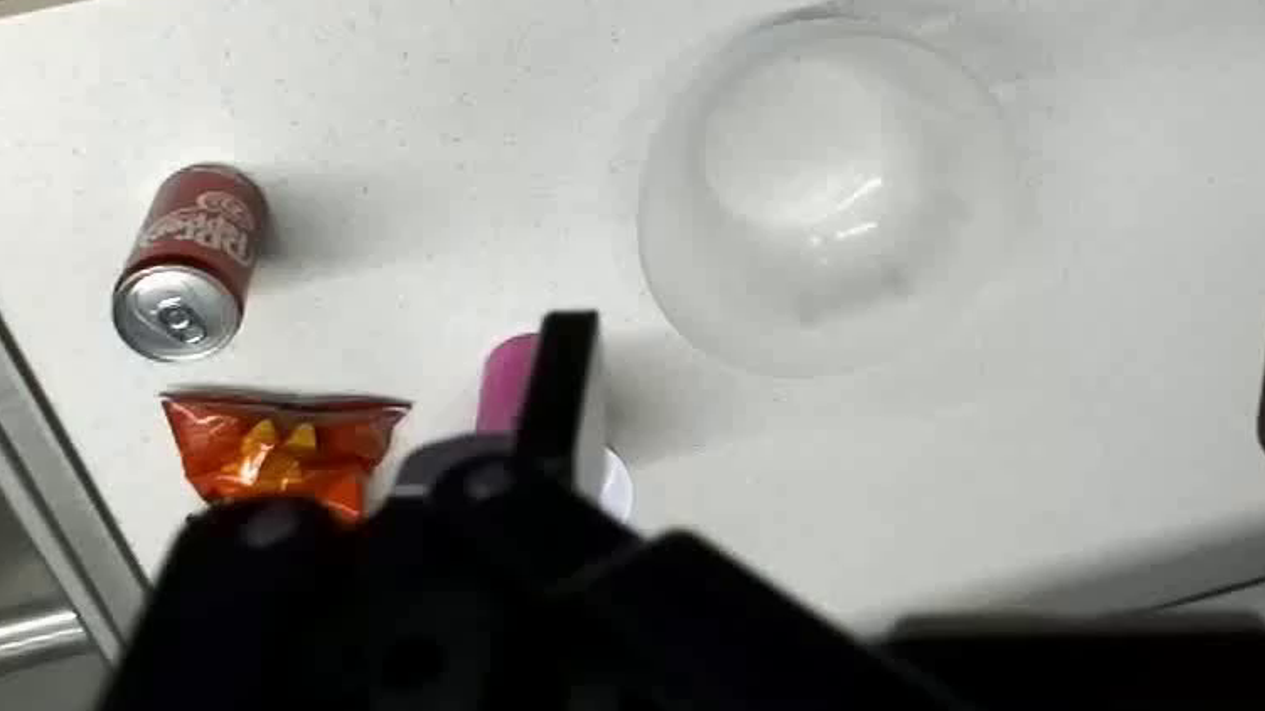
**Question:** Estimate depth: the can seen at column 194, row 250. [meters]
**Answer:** That's 0.571 m.

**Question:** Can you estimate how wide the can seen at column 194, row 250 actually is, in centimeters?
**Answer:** Maybe 5.2 cm.

